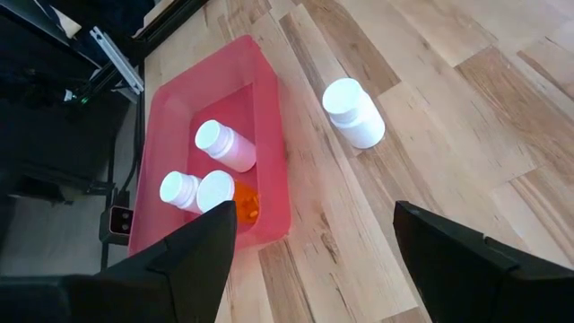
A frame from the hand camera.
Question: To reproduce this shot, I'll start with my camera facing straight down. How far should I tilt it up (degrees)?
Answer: 39 deg

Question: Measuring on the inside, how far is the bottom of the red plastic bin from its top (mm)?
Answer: 66 millimeters

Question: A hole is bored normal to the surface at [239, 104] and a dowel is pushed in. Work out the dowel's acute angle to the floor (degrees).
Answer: 89 deg

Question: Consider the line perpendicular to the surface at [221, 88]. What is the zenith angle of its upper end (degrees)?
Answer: 86 deg

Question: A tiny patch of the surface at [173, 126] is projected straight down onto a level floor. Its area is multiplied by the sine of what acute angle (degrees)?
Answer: 1 deg

